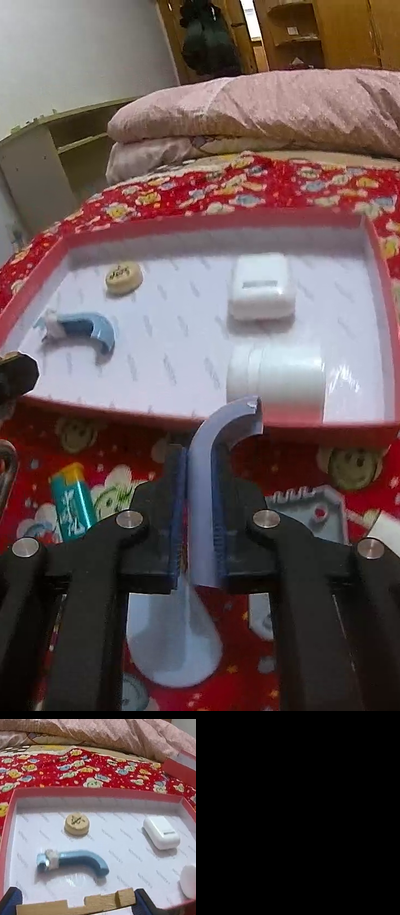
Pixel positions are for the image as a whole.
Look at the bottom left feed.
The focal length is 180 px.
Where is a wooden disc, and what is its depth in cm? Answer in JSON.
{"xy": [76, 824], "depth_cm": 21.9}
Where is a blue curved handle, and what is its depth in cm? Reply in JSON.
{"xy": [75, 858], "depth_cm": 18.1}
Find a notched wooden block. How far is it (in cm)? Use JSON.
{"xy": [46, 912], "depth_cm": 10.3}
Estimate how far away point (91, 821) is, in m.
0.243
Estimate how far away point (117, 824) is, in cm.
24.5
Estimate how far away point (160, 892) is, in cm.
18.3
